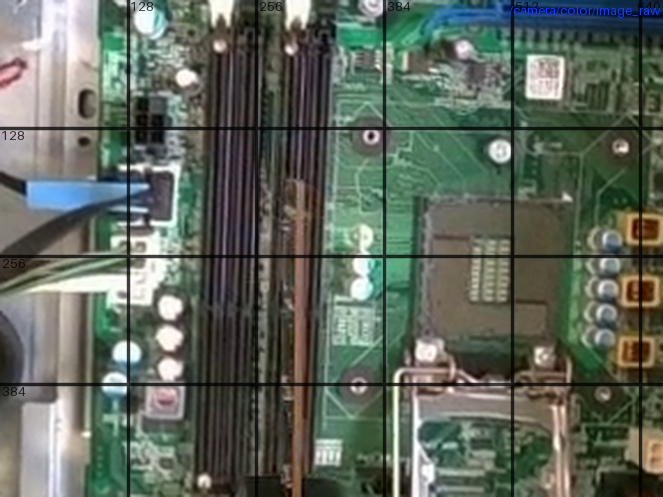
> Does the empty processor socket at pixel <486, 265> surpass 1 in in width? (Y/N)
Y.
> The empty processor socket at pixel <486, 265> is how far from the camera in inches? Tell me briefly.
The depth is 10.7 in.
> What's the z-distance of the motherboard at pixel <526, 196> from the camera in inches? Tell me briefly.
10.7 in or so.
